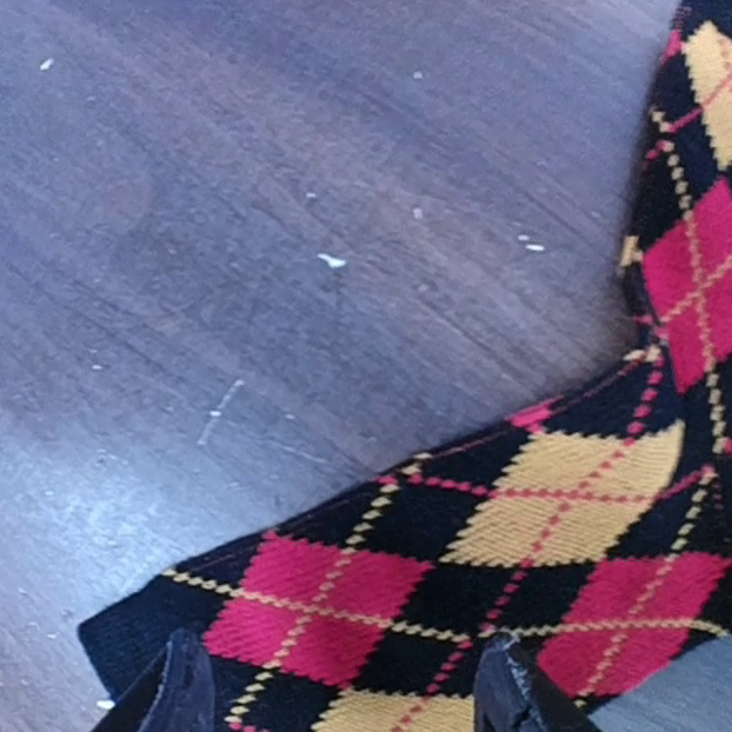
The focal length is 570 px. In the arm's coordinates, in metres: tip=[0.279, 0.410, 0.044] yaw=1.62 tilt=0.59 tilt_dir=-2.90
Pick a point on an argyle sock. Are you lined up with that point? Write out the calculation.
Argyle sock: pixel (524, 532)
Spot straight below the gripper: (354, 627)
Error right in the image ≈ 0.037 m
Error up in the image ≈ 0.020 m
Image right, in the arm's axes = (cos(yaw), sin(yaw)) = (cos(1.62), sin(1.62)) = (-0.049, 0.999)
Image up, in the arm's axes = (-sin(yaw), cos(yaw)) = (-0.999, -0.049)
Move = error right · image right + error up · image up = 0.037 · (-0.049, 0.999) + 0.020 · (-0.999, -0.049) = (-0.022, 0.036) m
Target = tip + move = (0.279, 0.410) + (-0.022, 0.036) = (0.257, 0.446) m
Length of the move = √((-0.022)² + 0.036²) = 0.042 m
Lined up (within 0.02 m)? 0.042 ≥ 0.02, so no
